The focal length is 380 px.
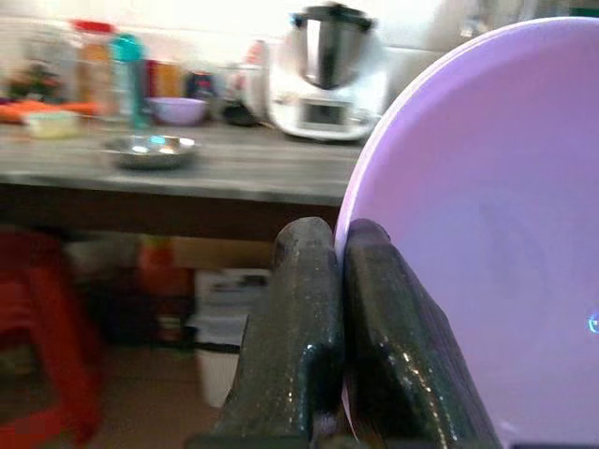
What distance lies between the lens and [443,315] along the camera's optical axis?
6.5 cm

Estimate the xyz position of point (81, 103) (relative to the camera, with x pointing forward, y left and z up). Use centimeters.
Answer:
(109.9, 63.5, 33.9)

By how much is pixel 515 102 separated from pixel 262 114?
42.28 inches

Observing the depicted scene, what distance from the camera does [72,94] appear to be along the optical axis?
3.597 ft

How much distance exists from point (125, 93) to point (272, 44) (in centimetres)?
48.7

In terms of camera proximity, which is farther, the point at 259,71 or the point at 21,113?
the point at 259,71

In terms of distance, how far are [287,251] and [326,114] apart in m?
0.862

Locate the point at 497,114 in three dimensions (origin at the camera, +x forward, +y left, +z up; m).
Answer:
(0.113, -0.059, 0.031)

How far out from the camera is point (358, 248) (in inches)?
3.04

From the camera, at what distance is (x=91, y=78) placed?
41.51 inches

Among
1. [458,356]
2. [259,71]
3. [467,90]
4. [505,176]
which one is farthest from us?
[259,71]

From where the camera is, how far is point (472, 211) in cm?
12.5

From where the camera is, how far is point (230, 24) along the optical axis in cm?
111.4

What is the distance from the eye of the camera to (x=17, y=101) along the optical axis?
39.60 inches

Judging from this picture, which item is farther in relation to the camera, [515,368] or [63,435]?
[63,435]

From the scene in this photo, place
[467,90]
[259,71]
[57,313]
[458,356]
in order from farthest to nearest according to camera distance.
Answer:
1. [259,71]
2. [57,313]
3. [467,90]
4. [458,356]

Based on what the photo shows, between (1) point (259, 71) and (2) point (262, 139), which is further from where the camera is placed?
(1) point (259, 71)

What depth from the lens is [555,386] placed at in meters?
0.130

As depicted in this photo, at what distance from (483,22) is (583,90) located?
1037 mm

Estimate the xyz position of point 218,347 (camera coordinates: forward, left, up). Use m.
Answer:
(0.943, 0.202, -0.320)

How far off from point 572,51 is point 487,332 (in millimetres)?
89

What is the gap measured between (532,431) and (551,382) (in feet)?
0.060

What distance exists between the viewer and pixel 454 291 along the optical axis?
12.6cm
